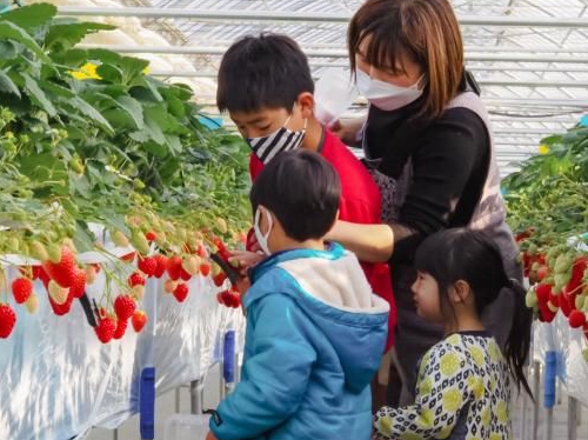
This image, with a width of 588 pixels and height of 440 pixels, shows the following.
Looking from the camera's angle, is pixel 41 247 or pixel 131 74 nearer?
pixel 41 247

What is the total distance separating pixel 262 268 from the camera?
8.32ft

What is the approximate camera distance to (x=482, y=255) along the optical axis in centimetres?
279

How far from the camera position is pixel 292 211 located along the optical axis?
248 centimetres

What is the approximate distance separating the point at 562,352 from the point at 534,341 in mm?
1487

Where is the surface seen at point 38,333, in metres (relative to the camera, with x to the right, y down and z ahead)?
(-0.51, 0.23, 2.61)

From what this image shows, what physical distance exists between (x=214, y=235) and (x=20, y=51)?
1.19 m

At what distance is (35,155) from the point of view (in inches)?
110

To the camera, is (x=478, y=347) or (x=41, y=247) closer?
(x=41, y=247)

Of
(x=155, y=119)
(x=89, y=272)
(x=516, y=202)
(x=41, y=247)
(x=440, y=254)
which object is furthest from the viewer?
(x=516, y=202)

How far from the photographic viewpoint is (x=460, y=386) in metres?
2.73

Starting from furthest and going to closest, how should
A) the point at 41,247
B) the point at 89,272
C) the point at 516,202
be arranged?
the point at 516,202
the point at 89,272
the point at 41,247

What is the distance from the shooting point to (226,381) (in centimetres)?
537

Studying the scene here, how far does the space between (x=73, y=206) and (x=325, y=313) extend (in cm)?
50

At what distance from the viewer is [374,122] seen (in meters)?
2.77

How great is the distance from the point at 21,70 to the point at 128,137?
846 mm

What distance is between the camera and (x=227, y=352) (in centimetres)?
536

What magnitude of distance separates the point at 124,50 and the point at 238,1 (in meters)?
12.0

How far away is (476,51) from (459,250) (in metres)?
8.31

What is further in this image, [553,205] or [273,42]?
[553,205]

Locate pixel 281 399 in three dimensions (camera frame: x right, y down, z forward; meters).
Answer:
(-0.02, 0.33, 2.38)

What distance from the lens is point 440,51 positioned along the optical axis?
264 centimetres

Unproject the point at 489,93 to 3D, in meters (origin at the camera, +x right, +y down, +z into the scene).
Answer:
(3.59, -2.32, 24.11)
